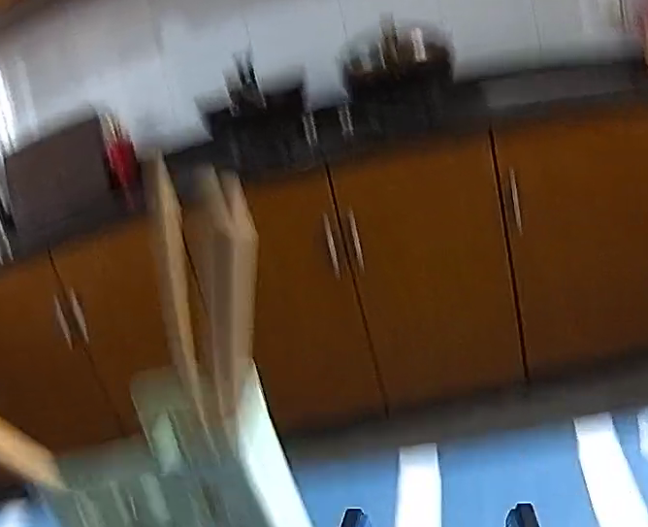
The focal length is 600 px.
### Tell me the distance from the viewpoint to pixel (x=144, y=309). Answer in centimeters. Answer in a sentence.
The distance from the camera to pixel (x=144, y=309) is 154.5 centimeters.

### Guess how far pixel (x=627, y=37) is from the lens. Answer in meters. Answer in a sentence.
Pixel (x=627, y=37) appears at a camera distance of 1.754 meters.

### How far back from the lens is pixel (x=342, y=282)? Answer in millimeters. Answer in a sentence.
In this image, the depth of pixel (x=342, y=282) is roughly 1491 millimeters.

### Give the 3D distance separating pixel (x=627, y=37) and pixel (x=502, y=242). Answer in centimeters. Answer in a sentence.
A string stretched from pixel (x=627, y=37) to pixel (x=502, y=242) would measure 98.6 centimeters.

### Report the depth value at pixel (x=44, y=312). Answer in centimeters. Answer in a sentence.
Pixel (x=44, y=312) appears at a camera distance of 157.3 centimeters.

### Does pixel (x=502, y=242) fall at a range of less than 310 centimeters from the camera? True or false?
True

